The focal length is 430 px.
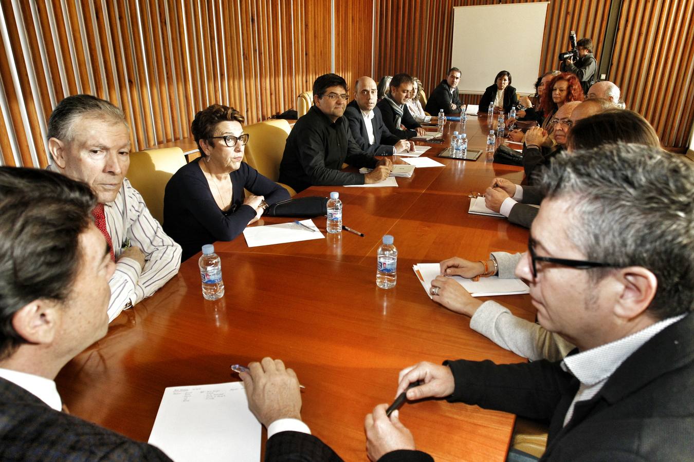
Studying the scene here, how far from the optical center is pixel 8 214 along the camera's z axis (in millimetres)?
598

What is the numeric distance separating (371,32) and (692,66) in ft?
18.8

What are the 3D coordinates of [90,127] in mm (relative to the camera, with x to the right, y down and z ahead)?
(-923, -374, 1545)

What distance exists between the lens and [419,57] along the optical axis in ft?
29.4

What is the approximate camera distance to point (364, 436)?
912 mm

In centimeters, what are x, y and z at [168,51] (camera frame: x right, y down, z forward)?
(-171, -173, 412)

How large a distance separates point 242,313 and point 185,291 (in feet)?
0.91

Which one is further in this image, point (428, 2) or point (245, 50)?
point (428, 2)

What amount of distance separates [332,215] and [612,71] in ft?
25.9

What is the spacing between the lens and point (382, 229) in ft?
6.64

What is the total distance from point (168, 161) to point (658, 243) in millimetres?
2334

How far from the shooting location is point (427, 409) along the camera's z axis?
1.00 meters

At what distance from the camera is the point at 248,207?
2.08m

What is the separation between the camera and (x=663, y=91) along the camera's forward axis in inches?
295

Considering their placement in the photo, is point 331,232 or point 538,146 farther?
point 538,146

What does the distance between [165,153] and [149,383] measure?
168 centimetres

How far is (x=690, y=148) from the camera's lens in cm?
736

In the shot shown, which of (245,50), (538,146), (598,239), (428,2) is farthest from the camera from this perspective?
(428,2)

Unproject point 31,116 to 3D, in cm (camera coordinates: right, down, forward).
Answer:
(-226, -82, 307)

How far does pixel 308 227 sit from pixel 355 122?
2.20 meters

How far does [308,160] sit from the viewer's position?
3.03 metres

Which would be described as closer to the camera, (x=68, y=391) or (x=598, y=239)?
(x=598, y=239)

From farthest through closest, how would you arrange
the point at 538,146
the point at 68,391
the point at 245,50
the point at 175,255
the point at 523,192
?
the point at 245,50, the point at 538,146, the point at 523,192, the point at 175,255, the point at 68,391
